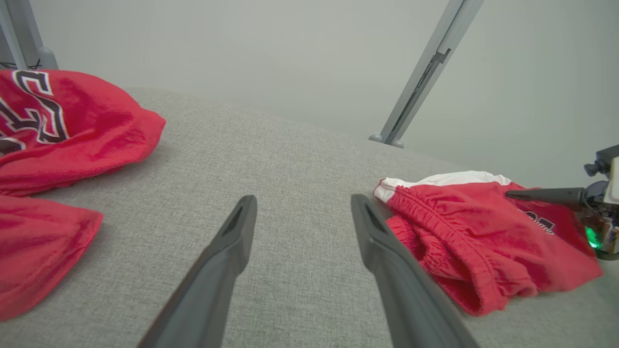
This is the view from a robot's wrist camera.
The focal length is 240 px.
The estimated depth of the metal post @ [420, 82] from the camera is 62.0 cm.
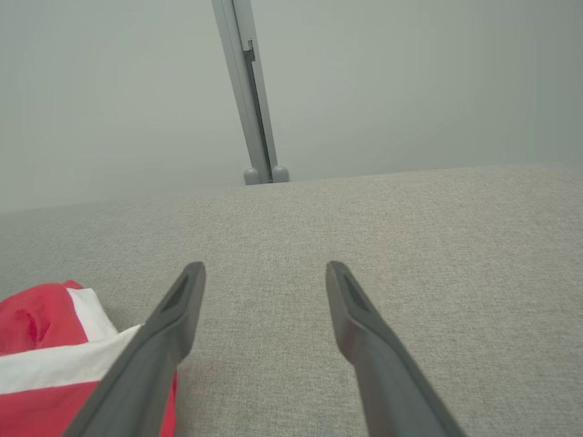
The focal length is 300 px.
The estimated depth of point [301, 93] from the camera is 63.4 cm.
